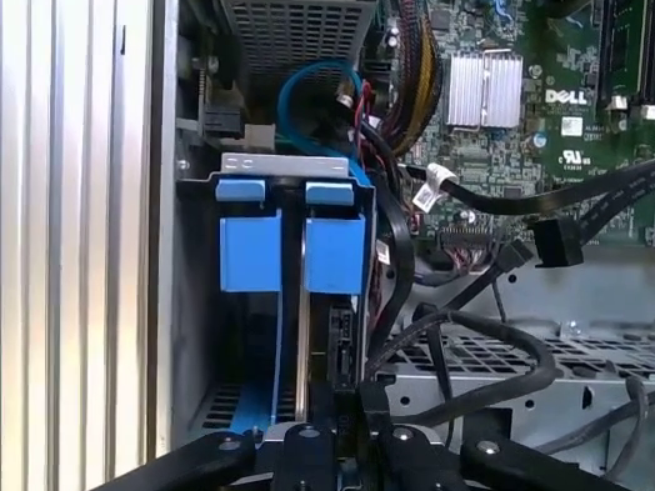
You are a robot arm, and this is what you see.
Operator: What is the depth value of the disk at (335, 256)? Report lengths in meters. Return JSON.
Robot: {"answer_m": 0.174}
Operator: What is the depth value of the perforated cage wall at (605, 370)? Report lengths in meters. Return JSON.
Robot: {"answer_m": 0.258}
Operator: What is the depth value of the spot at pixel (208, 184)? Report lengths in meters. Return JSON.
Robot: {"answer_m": 0.171}
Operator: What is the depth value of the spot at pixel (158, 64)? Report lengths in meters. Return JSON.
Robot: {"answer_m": 0.154}
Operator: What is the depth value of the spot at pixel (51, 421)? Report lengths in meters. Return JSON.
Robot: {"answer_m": 0.323}
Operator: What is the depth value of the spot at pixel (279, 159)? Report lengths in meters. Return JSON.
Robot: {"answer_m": 0.171}
